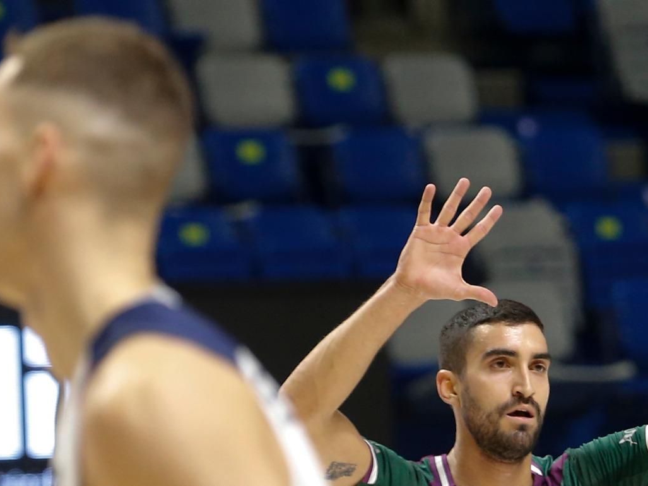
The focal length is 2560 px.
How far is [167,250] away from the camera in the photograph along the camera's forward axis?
581 inches

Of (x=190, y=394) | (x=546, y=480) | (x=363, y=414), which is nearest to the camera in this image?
(x=190, y=394)

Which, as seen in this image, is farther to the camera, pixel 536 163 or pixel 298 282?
pixel 536 163

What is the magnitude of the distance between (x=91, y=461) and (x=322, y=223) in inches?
512

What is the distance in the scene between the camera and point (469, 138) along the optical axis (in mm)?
17588

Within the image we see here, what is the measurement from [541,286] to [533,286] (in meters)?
0.12

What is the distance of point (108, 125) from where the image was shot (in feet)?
9.84

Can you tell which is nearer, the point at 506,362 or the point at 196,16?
the point at 506,362

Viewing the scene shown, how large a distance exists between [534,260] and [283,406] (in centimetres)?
1369

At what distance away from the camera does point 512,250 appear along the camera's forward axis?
16.7 meters

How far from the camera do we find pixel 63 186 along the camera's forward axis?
9.74ft

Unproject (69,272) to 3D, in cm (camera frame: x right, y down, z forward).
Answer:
(-30, 4, 299)

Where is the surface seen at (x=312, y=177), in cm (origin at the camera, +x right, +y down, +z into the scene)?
(-8, -46, 1800)

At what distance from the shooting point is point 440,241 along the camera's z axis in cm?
626

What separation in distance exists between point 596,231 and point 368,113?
190 centimetres

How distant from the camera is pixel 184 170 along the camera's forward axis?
52.6 feet

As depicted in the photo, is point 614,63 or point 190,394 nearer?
point 190,394

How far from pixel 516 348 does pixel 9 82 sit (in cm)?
435

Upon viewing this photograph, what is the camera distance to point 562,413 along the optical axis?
1467 centimetres

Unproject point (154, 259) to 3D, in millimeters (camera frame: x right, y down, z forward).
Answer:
(-973, 93, 14710)

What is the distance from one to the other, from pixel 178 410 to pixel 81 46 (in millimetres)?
647

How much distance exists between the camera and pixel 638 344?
15511mm

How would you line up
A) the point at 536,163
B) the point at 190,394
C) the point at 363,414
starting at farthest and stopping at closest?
the point at 536,163
the point at 363,414
the point at 190,394
